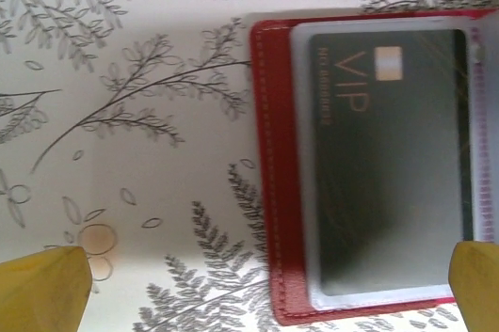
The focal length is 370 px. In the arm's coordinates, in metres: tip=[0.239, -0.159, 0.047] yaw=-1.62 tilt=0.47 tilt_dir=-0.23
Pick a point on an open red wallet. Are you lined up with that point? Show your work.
Open red wallet: pixel (275, 182)
Where the gripper would land: (261, 227)
Gap right in the picture ≈ 0.004 m
Gap up in the picture ≈ 0.015 m
Picture right, in the arm's axes = (cos(yaw), sin(yaw)) = (cos(-1.62), sin(-1.62)) = (-0.049, -0.999)
Picture up, in the arm's axes = (-sin(yaw), cos(yaw)) = (0.999, -0.049)
Move = gap right × picture right + gap up × picture up = 0.004 × (-0.049, -0.999) + 0.015 × (0.999, -0.049) = (0.015, -0.005) m
New position = tip + move = (0.239, -0.159) + (0.015, -0.005) = (0.254, -0.164) m
Length of the move = √(0.015² + (-0.005)²) = 0.016 m
Lined up (within 0.02 m)? 0.016 < 0.02, so yes
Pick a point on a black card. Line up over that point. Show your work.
Black card: pixel (389, 164)
Where the gripper would land: (261, 227)
Gap right in the picture ≈ 0.042 m
Gap up in the picture ≈ 0.021 m
Picture right, in the arm's axes = (cos(yaw), sin(yaw)) = (cos(-1.62), sin(-1.62)) = (-0.049, -0.999)
Picture up, in the arm's axes = (-sin(yaw), cos(yaw)) = (0.999, -0.049)
Move = gap right × picture right + gap up × picture up = 0.042 × (-0.049, -0.999) + 0.021 × (0.999, -0.049) = (0.019, -0.043) m
New position = tip + move = (0.239, -0.159) + (0.019, -0.043) = (0.258, -0.202) m
Length of the move = √(0.019² + (-0.043)²) = 0.047 m
Lined up before moving (within 0.02 m)? 0.047 ≥ 0.02, so no
